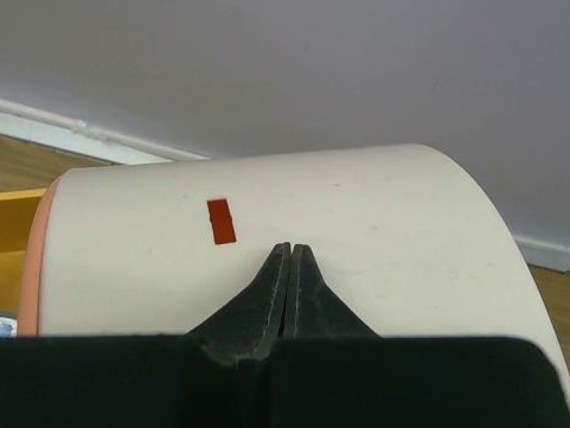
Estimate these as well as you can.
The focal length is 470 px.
Prompt: Which one is farther, camera-wise: point x=497, y=178 or point x=165, y=263?
a) point x=165, y=263
b) point x=497, y=178
Response: b

Prompt: Point x=193, y=234 vs point x=34, y=414: is the first one farther from the camera?
a) Yes
b) No
Response: a

Prompt: Please report the distance between the lens and point x=461, y=2.
a) 123 mm
b) 240 mm
c) 915 mm
d) 469 mm
Response: b

Prompt: Compare the depth of point x=267, y=183 and point x=377, y=43. Which is farther?
a) point x=267, y=183
b) point x=377, y=43
Response: b

Prompt: What's the distance between point x=34, y=414 and point x=461, y=2?
a) 540 mm
b) 1089 mm
c) 268 mm
d) 2196 mm
Response: c

